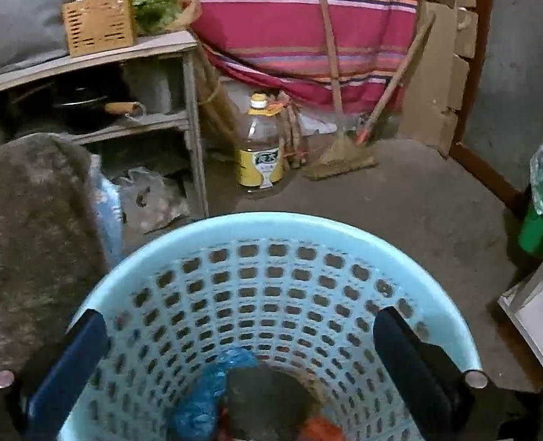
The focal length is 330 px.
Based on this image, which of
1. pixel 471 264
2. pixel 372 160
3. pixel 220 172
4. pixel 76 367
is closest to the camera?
pixel 76 367

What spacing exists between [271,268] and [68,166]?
0.288 m

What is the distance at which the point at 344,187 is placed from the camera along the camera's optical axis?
1189 millimetres

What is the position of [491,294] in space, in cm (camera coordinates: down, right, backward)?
(22.7, 68.0, -83.9)

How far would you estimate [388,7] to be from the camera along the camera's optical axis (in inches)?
42.69

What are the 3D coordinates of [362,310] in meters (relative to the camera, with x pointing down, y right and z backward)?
(0.075, 0.078, -0.266)

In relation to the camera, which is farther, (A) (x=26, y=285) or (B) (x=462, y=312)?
(B) (x=462, y=312)

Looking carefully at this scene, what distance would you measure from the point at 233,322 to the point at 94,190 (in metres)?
0.264

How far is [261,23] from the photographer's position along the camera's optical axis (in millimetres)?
1009

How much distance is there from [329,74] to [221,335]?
1.139m

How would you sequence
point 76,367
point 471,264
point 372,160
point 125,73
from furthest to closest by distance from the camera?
point 372,160
point 471,264
point 125,73
point 76,367

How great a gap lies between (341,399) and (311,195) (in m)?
0.874

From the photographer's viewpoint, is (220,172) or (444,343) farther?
(220,172)

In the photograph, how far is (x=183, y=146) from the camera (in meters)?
0.983

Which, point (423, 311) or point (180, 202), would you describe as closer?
point (423, 311)

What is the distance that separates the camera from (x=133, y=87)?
75.2cm

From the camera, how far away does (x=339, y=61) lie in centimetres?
117.7

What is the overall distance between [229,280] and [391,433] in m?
0.191

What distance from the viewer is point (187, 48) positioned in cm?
61.4

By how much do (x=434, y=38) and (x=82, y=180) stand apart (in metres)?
1.500

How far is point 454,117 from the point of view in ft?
4.275

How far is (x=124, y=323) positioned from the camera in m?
0.202

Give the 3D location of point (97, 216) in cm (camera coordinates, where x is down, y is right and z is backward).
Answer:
(-0.4, -21.9, -37.8)
